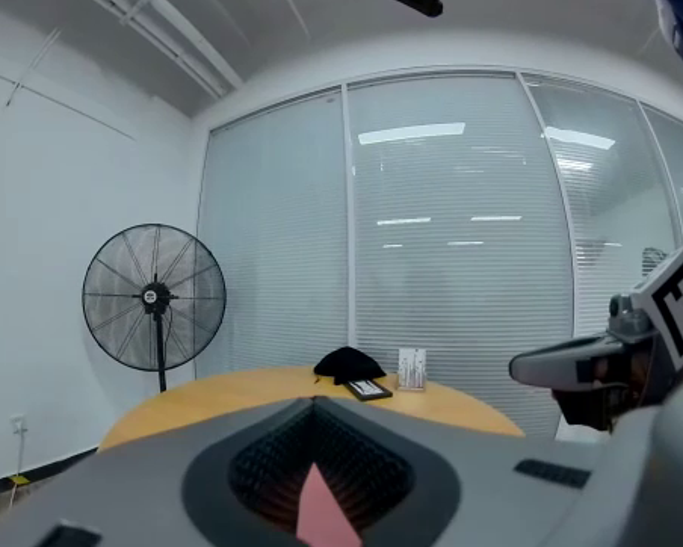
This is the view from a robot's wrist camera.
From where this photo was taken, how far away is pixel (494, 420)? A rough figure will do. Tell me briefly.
0.46 metres or so.
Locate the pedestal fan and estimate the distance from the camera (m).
(156, 296), 0.91 metres
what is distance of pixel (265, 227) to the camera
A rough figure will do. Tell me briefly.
Somewhere near 1.23 metres.
